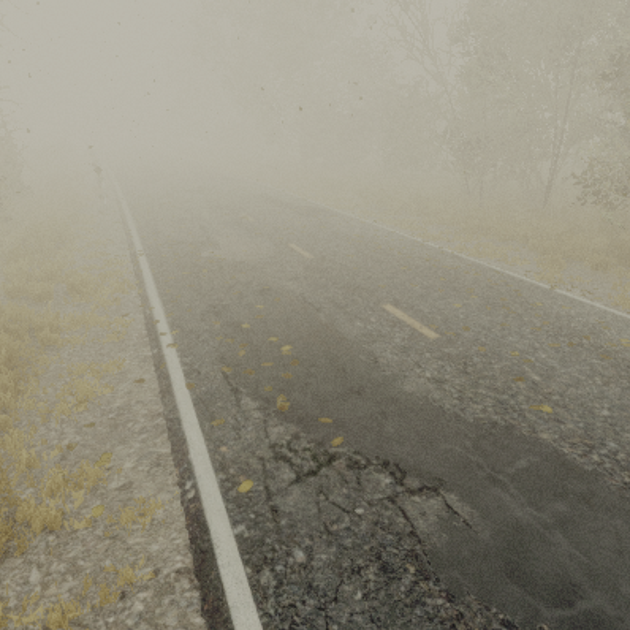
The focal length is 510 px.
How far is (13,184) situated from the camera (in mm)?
20753

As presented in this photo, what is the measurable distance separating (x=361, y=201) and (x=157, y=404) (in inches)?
630

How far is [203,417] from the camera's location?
19.0 ft

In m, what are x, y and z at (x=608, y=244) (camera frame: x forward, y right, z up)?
(13.68, 7.97, 1.96)

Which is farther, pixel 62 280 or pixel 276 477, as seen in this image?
pixel 62 280

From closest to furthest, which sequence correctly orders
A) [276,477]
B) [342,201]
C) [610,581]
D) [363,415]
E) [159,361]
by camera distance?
[610,581] < [276,477] < [363,415] < [159,361] < [342,201]

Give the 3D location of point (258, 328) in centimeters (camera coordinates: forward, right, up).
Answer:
(798, -89, -18)

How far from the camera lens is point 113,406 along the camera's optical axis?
6.33m

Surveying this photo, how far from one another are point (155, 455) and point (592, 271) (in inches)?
408

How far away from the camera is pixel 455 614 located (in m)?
3.48

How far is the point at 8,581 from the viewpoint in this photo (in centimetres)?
403

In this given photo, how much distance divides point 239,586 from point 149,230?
13308 millimetres

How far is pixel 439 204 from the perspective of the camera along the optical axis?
1741cm

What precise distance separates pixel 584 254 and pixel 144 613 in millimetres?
12013

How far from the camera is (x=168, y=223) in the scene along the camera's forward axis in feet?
53.0

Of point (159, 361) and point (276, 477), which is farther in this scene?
point (159, 361)

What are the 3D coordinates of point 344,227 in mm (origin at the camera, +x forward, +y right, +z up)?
(15328, 884, 2739)

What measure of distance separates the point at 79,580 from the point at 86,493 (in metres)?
1.02

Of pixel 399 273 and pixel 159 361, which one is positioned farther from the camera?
pixel 399 273

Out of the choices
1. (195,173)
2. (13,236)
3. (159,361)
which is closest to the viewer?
(159,361)

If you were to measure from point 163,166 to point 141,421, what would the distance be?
111ft

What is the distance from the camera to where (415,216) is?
18.3m
